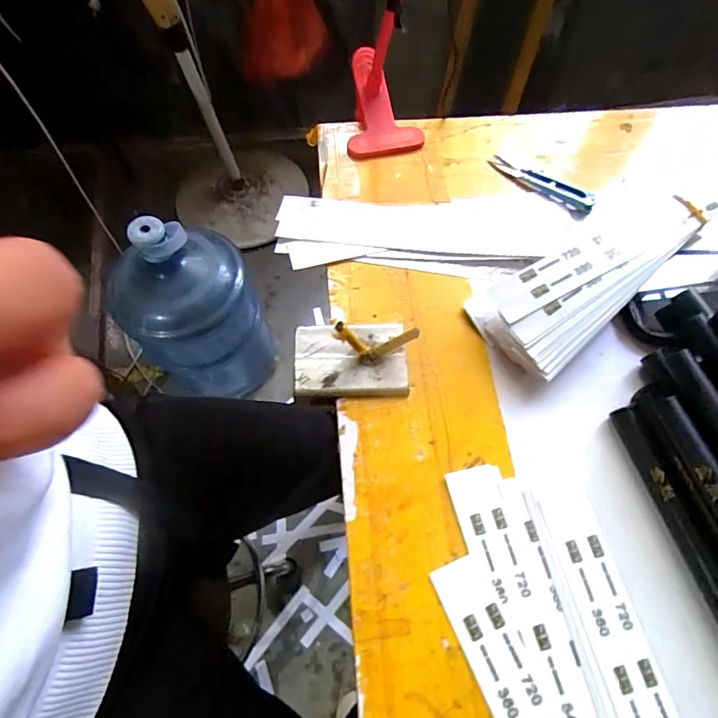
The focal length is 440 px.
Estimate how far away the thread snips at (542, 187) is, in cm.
40.8
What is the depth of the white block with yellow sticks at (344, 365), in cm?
30.9
